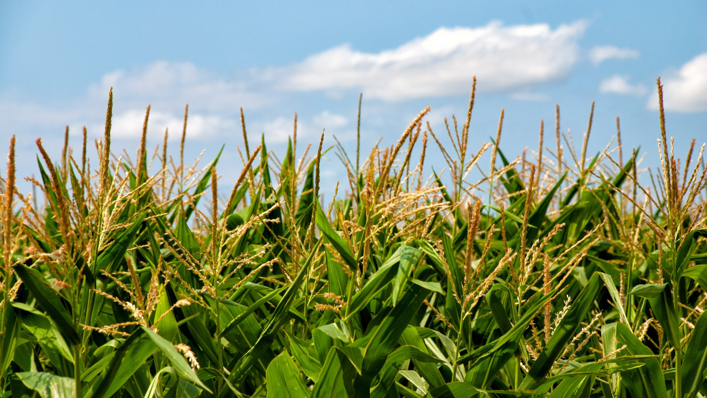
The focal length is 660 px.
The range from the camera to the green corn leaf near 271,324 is 1.8 metres.
